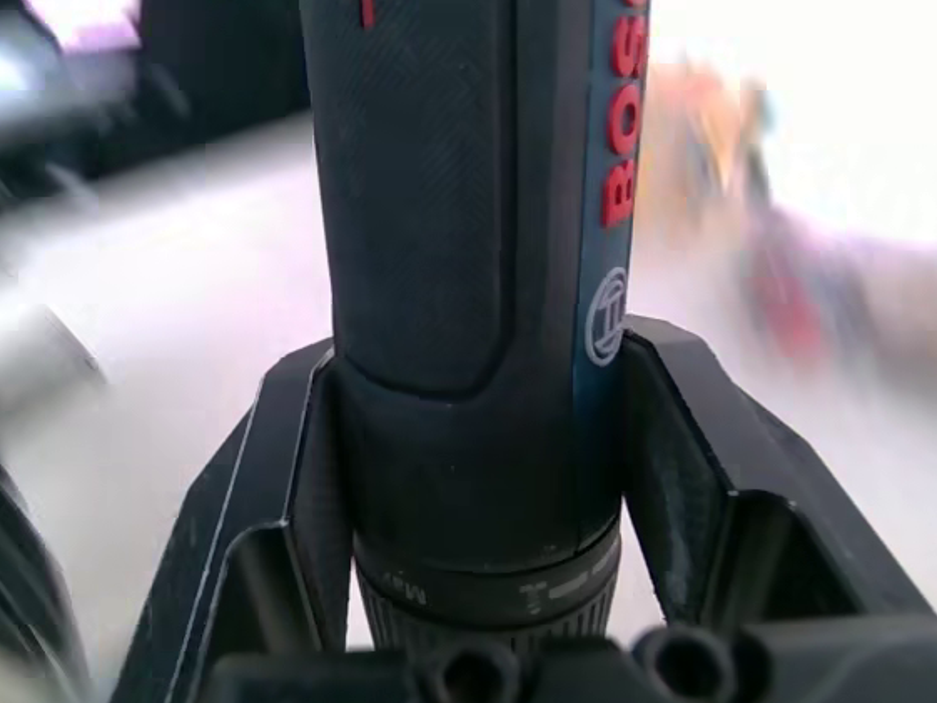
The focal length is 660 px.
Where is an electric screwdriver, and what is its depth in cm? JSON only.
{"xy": [476, 55], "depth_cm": 5.7}
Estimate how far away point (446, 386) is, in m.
0.068
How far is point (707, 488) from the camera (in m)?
0.061
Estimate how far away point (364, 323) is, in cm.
7.1
